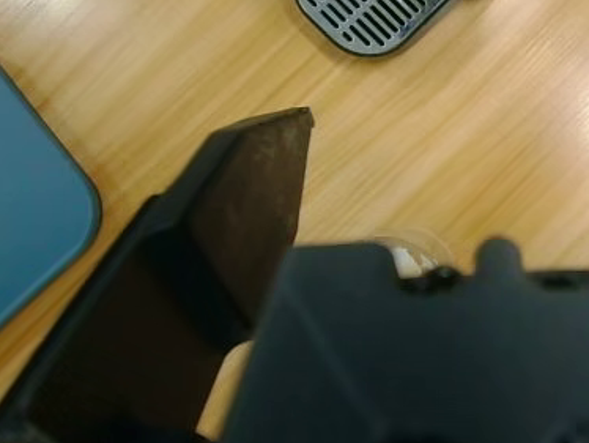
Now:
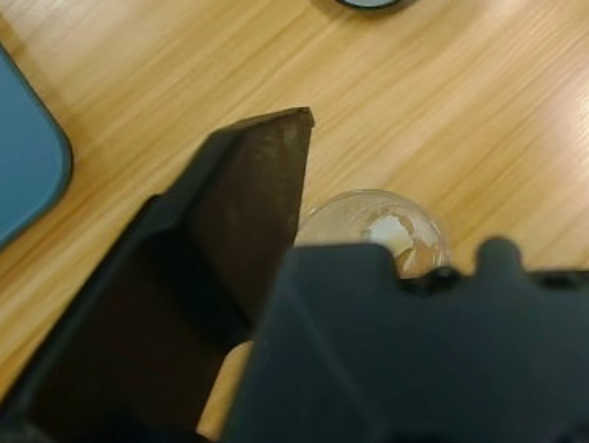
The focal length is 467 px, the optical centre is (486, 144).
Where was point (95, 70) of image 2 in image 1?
[117, 120]
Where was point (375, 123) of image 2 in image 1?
[382, 160]
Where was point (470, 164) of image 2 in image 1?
[473, 195]
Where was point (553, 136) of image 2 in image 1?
[550, 165]
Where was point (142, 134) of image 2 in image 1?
[165, 179]
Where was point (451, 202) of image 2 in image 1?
[456, 232]
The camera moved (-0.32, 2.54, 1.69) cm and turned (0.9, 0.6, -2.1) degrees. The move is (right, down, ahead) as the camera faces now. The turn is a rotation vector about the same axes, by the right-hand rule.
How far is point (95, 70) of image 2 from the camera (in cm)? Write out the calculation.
Same point in image 1: (117, 120)
Lens distortion: small
Corrected for the turn = (117, 120) rotated by (-0.9, -0.6, 2.1) degrees = (110, 113)
Disparity in y = 113 - 70 = 43 px
Pixels from centre = 113 - 144 = -31 px
Depth = (focal length * move down - pixels from centre * move ahead) / disparity = (467 * 2.54 - (-31) * 1.69) / 43 = (1186.18 - (-52.39)) / 43 = 1238.57 / 43 = 28.8 cm
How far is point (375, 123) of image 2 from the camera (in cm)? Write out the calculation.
Same point in image 1: (382, 160)
Lens distortion: small
Corrected for the turn = (382, 160) rotated by (-0.9, -0.6, 2.1) degrees = (376, 163)
Disparity in y = 163 - 123 = 40 px
Pixels from centre = 163 - 144 = 19 px
Depth = (focal length * move down - pixels from centre * move ahead) / disparity = (467 * 2.54 - 19 * 1.69) / 40 = (1186.18 - 32.11) / 40 = 1154.07 / 40 = 28.9 cm
